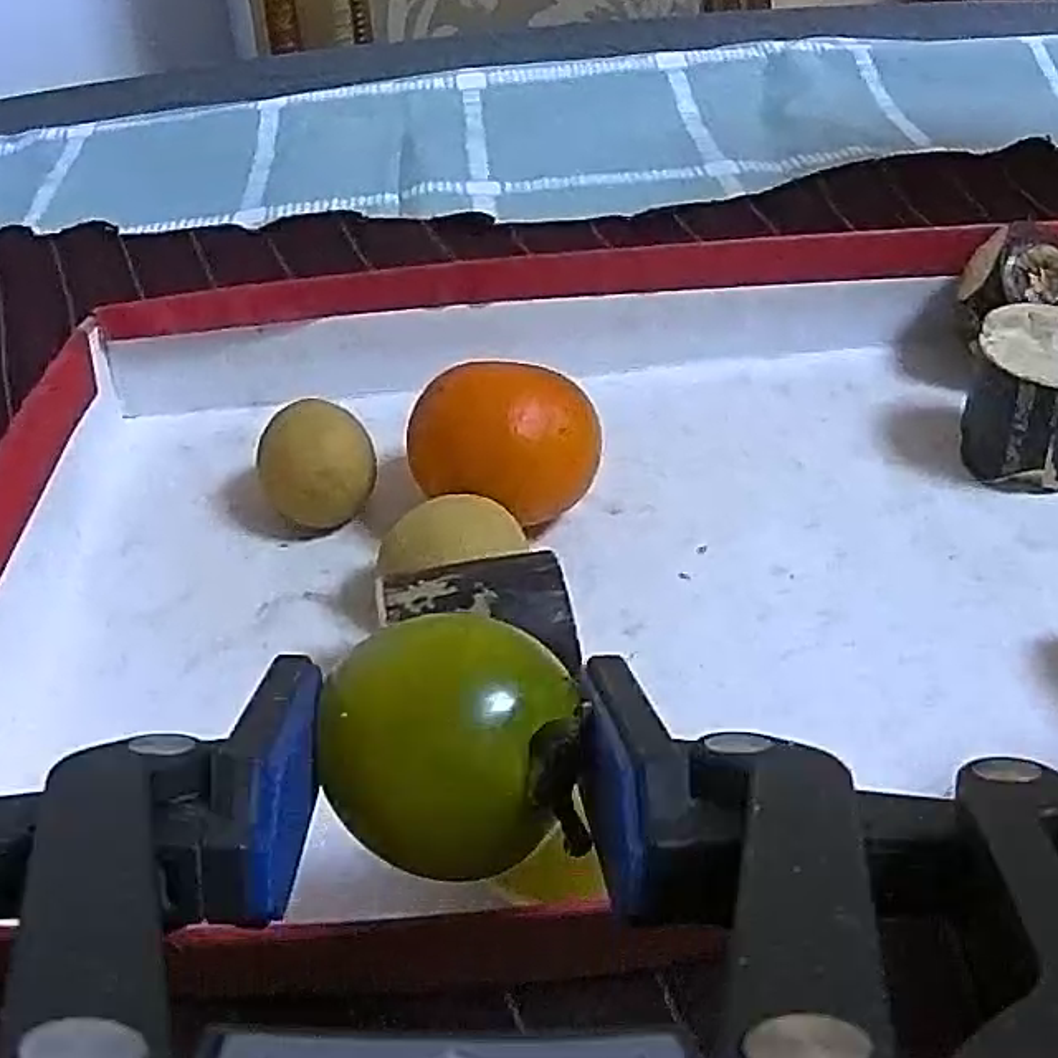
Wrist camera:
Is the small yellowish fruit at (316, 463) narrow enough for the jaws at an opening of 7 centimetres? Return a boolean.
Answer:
true
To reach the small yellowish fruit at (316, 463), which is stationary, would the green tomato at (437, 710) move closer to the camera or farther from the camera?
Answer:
farther
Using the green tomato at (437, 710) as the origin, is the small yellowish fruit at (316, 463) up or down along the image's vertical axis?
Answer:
up
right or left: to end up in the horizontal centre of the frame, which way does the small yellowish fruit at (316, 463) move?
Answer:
right
